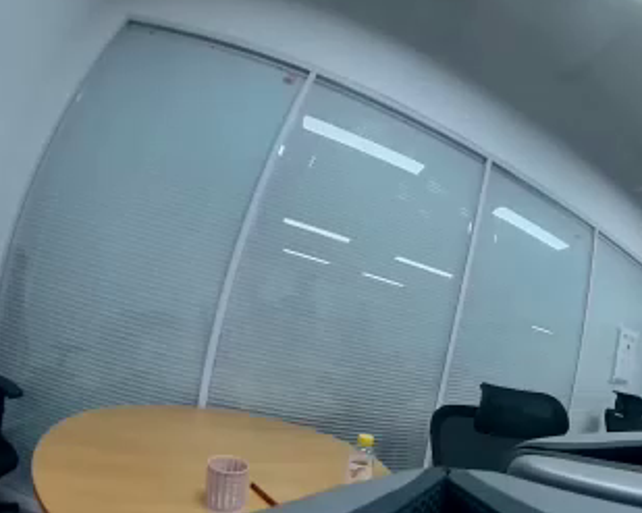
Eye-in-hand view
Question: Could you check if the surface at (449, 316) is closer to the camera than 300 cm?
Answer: Yes.

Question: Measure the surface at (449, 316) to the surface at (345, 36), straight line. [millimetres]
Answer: Roughly 1742 mm.

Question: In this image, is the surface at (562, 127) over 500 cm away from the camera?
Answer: No.

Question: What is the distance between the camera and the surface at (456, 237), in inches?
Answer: Roughly 64.2 in.

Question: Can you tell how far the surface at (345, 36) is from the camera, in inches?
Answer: Roughly 70.2 in.

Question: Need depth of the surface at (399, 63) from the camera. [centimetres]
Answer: Roughly 181.2 cm.

